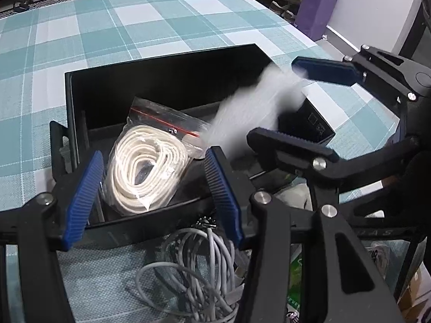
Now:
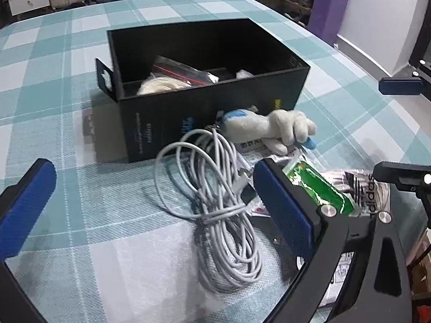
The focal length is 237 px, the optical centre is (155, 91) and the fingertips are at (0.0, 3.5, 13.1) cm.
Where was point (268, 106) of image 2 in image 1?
[278, 187]
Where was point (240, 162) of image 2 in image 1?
[238, 260]
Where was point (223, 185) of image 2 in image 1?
[217, 298]
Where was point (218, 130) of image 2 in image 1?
[214, 230]
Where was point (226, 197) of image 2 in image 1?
[220, 308]
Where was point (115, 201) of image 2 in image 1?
[92, 295]
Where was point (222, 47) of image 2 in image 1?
[217, 79]
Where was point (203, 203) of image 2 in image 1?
[192, 304]
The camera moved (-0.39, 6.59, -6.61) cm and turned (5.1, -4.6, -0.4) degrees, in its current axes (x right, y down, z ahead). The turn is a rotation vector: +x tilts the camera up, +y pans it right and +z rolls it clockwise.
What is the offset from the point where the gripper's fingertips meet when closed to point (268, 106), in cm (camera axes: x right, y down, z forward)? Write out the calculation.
In image 1: (278, 187)
Lens distortion: too large to triangulate
Depth by eye: about 19.7 cm
Right of the camera: about 10.3 cm
Down from the camera: about 1.3 cm
From the fingertips = (right, down, depth) - fingertips = (10.3, 1.3, 19.7) - (0.0, 3.5, 13.1) = (10.3, -2.2, 6.6) cm
If I closed now, would that point be between the fingertips? no
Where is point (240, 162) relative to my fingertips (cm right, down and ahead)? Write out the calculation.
In image 1: (238, 260)
Lens distortion: too large to triangulate
Depth by eye: about 17.9 cm
Right of the camera: about 7.0 cm
Down from the camera: about 5.8 cm
From the fingertips = (right, down, depth) - fingertips = (7.0, 5.8, 17.9) - (0.0, 3.5, 13.1) = (7.0, 2.3, 4.8) cm
If I closed now, would that point be between the fingertips? no
